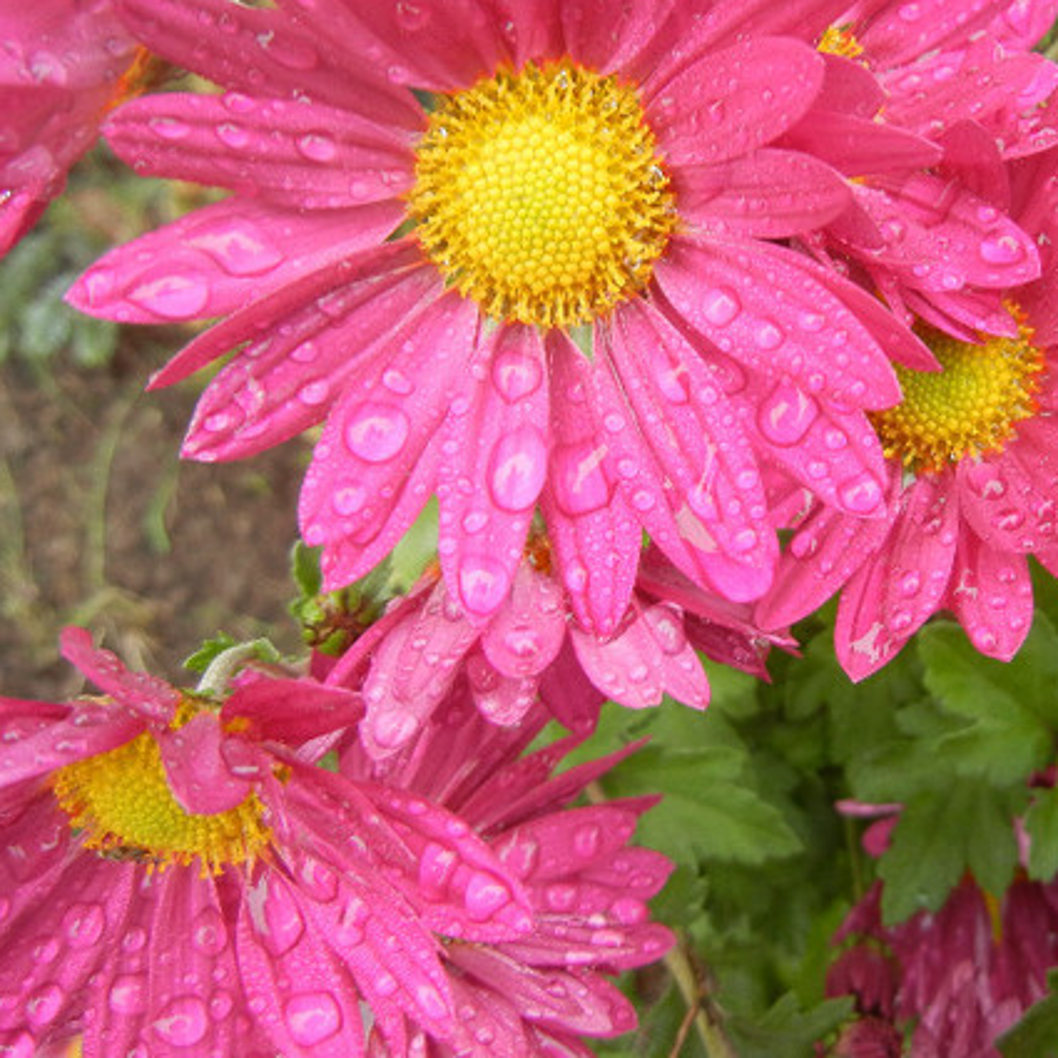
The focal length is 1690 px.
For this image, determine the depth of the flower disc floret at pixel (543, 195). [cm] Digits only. 13.7
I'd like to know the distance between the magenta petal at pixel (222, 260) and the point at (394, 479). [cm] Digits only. 2.0
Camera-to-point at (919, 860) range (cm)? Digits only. 17.3
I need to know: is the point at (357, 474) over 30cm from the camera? No
